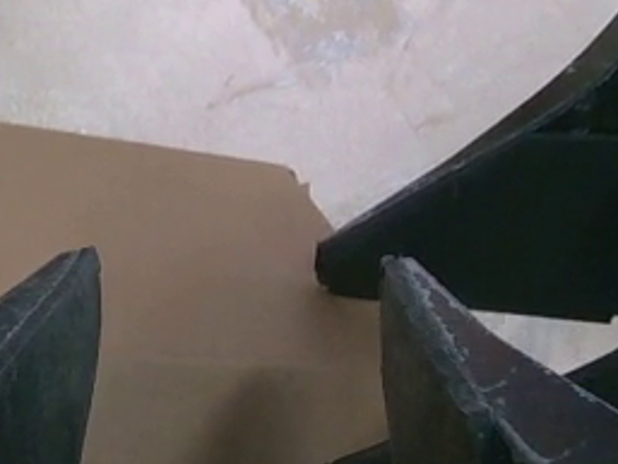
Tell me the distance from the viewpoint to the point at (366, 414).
approx. 8.0 in
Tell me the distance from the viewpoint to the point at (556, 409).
approx. 3.5 in
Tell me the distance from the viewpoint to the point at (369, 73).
approx. 15.5 in
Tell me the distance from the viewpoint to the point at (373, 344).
approx. 8.6 in
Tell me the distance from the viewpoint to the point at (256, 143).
approx. 14.1 in
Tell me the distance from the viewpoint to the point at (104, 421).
approx. 6.7 in
